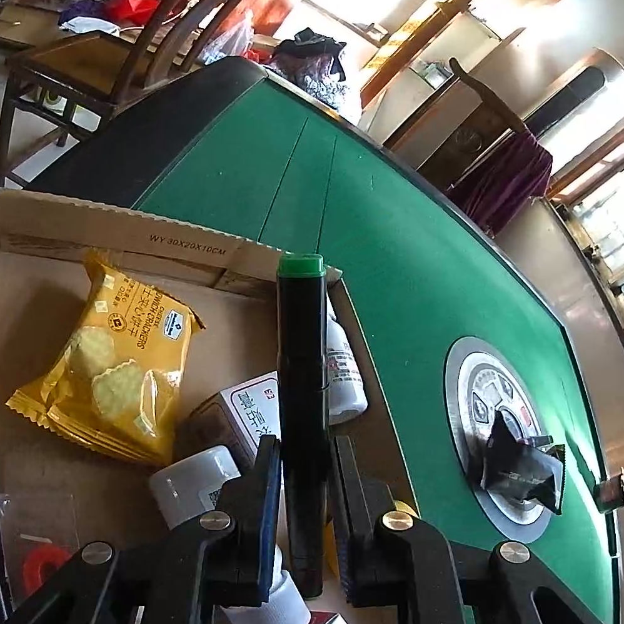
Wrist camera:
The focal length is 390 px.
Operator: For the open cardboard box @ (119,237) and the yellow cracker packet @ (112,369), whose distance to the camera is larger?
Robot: the open cardboard box
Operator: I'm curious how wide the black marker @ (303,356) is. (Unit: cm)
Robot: 1.4 centimeters
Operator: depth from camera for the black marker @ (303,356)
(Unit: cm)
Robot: 10.6 centimeters
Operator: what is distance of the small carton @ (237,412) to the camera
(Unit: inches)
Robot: 5.8 inches
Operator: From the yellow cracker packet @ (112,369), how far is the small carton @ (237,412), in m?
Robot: 0.051 meters
